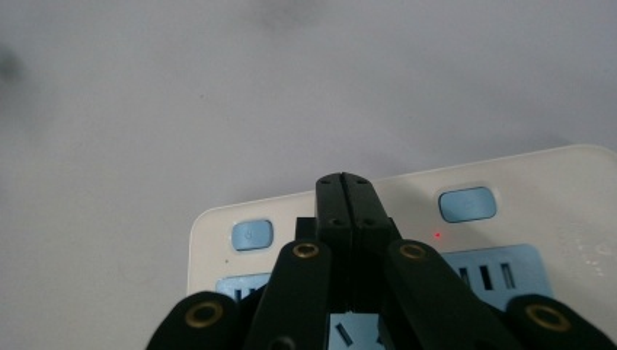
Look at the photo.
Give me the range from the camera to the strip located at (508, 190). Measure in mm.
Maybe 109 millimeters.
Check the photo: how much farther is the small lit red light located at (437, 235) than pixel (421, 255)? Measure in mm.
It's 43 millimeters deeper.
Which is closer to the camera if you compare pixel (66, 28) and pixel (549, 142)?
I'd say pixel (549, 142).
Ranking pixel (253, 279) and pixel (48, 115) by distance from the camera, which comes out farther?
That would be pixel (48, 115).
